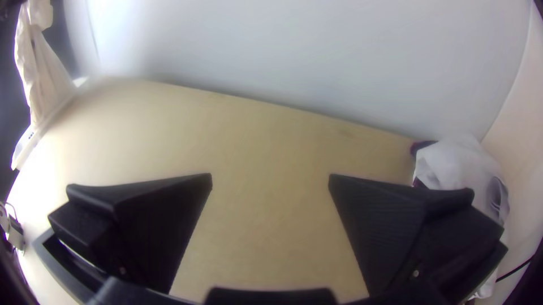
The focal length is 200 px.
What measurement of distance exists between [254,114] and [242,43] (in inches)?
8.53

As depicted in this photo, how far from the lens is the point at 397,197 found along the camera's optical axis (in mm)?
52

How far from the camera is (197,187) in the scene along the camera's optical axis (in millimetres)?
90

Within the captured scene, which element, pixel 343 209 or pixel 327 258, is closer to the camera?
pixel 343 209

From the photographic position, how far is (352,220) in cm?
8.0

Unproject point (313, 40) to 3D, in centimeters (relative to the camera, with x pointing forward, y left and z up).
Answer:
(43.2, -10.1, 21.6)

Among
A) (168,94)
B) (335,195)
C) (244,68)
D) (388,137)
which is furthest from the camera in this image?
(244,68)

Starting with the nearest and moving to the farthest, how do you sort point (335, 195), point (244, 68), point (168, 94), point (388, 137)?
point (335, 195) < point (388, 137) < point (168, 94) < point (244, 68)

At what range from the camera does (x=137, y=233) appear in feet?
0.145

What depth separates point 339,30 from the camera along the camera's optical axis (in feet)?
1.294

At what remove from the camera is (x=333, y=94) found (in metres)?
0.512

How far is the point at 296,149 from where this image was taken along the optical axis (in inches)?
13.94

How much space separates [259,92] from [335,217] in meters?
0.426

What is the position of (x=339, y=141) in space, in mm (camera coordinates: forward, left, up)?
(374, -135, -24)

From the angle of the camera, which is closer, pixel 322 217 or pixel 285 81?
pixel 322 217

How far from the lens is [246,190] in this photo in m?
0.288

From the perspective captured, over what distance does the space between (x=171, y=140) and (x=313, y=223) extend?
0.981 feet

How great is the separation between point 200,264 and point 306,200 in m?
0.182

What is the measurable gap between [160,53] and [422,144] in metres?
0.842

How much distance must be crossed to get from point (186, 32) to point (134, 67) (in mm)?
384

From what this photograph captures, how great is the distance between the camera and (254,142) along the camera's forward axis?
362 millimetres

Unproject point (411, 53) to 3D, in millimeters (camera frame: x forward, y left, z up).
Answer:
(362, -344, 187)

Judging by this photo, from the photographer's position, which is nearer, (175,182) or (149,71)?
(175,182)
